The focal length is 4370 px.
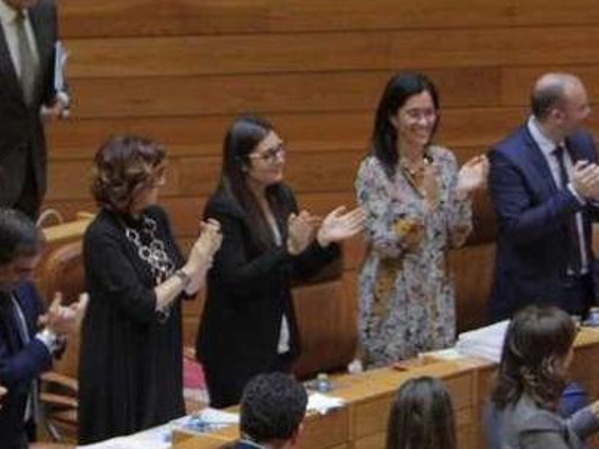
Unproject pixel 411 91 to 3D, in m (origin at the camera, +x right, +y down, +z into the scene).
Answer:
(0.33, -0.39, 12.85)

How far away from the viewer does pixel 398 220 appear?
509 inches

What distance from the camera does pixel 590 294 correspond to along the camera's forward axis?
1373 centimetres

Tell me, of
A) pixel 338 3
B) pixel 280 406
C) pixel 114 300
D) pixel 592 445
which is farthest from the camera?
pixel 338 3

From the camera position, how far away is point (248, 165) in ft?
40.2

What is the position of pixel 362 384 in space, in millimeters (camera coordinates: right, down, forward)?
(178, 453, 12369)

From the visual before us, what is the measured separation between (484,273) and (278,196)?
2.28 meters

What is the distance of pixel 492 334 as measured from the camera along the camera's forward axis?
12.9m

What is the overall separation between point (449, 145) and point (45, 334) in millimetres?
6538

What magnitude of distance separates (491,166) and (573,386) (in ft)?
4.11

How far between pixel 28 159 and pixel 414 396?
5.40 meters

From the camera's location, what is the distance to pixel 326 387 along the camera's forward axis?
12311 millimetres

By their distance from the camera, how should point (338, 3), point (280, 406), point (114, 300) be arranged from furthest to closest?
point (338, 3), point (114, 300), point (280, 406)

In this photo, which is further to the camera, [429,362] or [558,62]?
[558,62]

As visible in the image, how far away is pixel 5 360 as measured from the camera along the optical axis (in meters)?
11.0

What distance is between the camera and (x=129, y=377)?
1169 cm

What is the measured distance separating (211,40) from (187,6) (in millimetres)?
169

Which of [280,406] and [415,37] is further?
[415,37]

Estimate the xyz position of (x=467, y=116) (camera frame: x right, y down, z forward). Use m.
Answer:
(0.67, -0.43, 17.52)

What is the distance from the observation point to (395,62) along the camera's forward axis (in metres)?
17.3

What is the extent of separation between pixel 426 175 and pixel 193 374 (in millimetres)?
1504

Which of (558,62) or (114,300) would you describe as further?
(558,62)

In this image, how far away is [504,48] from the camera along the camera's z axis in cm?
1748
